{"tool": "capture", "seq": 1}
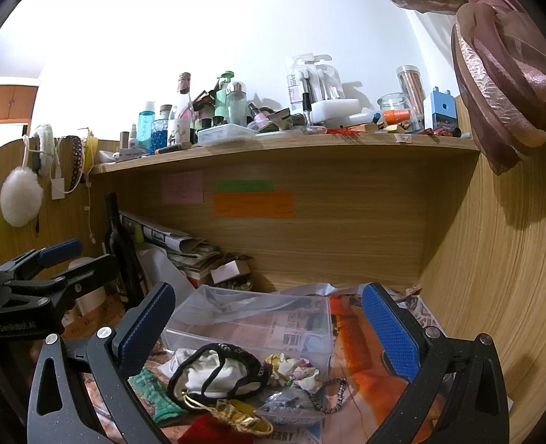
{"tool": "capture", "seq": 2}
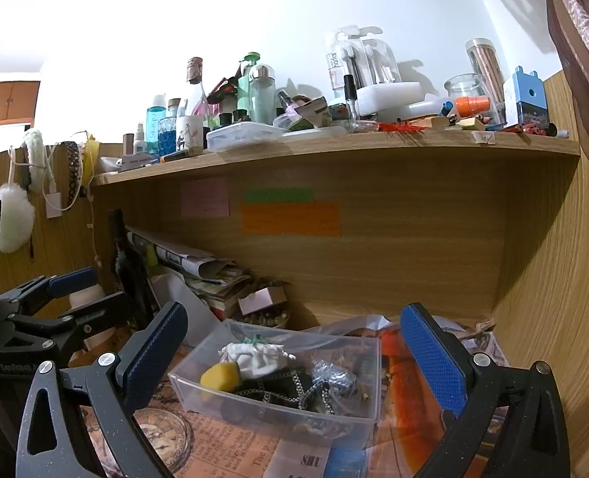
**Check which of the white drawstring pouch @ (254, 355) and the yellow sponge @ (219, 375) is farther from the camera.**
The white drawstring pouch.

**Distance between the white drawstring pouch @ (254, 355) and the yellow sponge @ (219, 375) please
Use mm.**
60 mm.

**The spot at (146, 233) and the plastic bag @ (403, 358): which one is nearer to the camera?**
The plastic bag @ (403, 358).

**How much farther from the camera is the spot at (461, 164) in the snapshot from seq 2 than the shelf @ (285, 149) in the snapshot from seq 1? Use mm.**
65 mm.

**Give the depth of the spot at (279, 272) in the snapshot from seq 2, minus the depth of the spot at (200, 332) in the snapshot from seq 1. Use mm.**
144 mm.

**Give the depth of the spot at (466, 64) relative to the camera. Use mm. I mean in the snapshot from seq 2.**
305 mm.

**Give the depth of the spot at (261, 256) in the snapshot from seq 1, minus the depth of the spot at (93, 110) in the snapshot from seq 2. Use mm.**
-130 mm.

